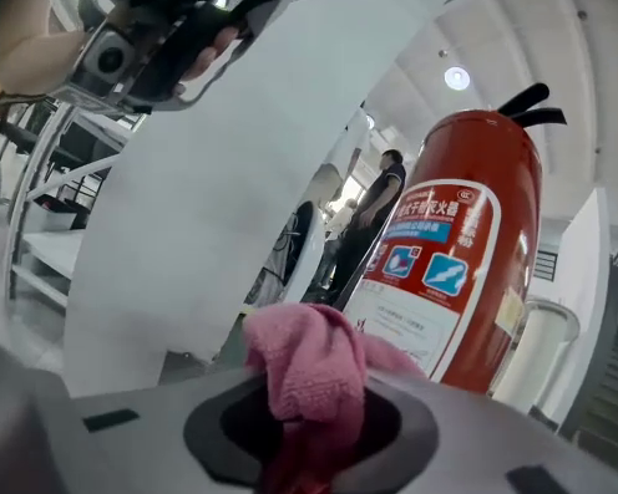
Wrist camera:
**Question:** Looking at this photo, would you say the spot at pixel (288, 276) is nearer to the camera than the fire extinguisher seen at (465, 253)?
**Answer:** no

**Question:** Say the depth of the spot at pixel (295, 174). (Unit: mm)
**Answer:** ~282 mm

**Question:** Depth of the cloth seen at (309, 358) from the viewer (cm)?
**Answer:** ~7.4 cm

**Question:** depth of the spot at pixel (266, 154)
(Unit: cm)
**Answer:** ~25.5 cm

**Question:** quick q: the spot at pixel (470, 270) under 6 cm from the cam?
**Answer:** no

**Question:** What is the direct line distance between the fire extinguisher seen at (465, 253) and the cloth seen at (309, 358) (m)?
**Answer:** ~0.092 m

